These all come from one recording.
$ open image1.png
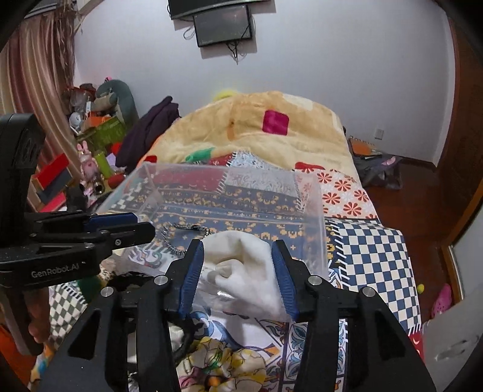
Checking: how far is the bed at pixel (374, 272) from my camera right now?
17.7 cm.
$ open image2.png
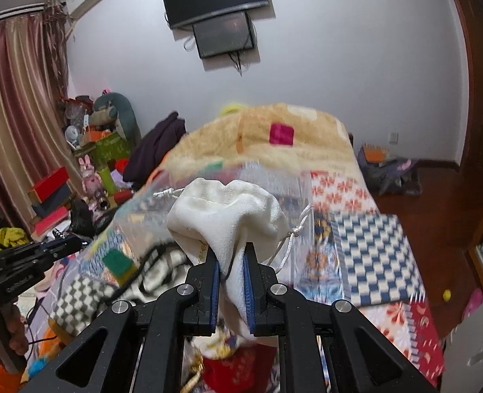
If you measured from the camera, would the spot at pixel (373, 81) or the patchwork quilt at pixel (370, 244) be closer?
The patchwork quilt at pixel (370, 244).
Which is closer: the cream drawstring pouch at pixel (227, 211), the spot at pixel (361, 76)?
The cream drawstring pouch at pixel (227, 211).
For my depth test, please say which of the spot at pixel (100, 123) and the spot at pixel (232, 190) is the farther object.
The spot at pixel (100, 123).
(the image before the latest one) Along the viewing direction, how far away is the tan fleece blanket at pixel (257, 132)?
56.3 cm.
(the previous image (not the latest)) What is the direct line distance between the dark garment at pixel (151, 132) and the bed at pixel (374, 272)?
85.2 cm.
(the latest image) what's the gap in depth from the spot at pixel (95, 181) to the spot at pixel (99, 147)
34.7 cm.
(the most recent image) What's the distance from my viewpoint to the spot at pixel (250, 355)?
15.4 cm.
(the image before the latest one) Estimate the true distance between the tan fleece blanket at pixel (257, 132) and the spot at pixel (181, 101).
114.3 cm.
